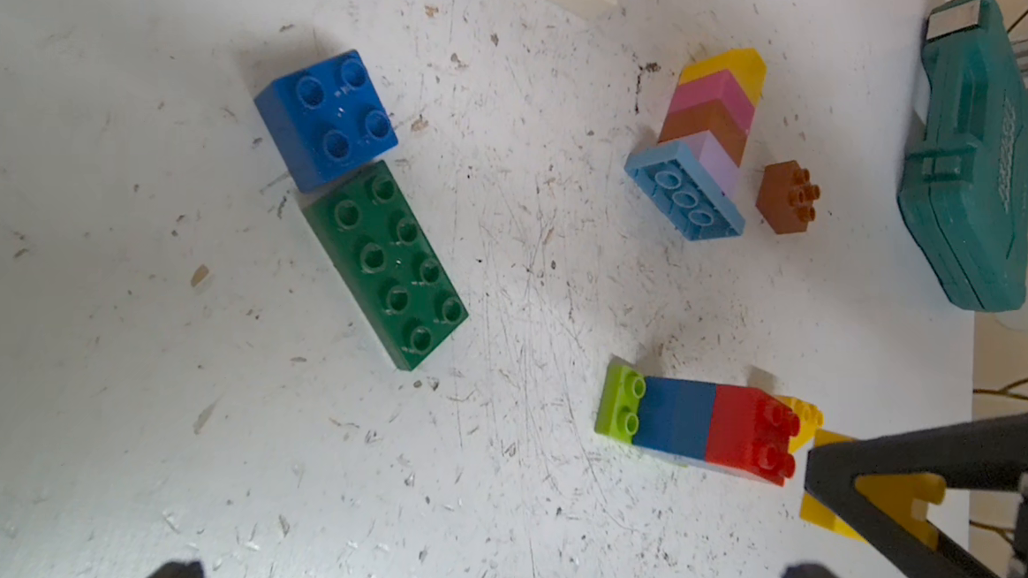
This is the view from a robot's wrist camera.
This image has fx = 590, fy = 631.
Toward the blue square brick at (328,116): must the brown brick at (787,200) shift left or right in the frame?

left

I'm curious, is the blue square brick at (328,116) wider than 1.7 cm? Write 1 for yes and 0 for no.

1

Looking at the picture, is the long green brick at (388,268) down or up from the blue square brick at (328,116)? Just say which.

down

The brown brick at (787,200) is where the blue square brick at (328,116) needs to go. Does it have to move closer to the camera or farther from the camera?

farther

Seen from the camera, does the light blue brick at (687,193) have to move closer or farther to get over to the long green brick at (388,268)?

closer

Is the light blue brick at (687,193) to the left or right of the blue square brick at (328,116) in the image?

right

Moving the long green brick at (388,268) horizontally to reach the brown brick at (787,200): right or left?

right

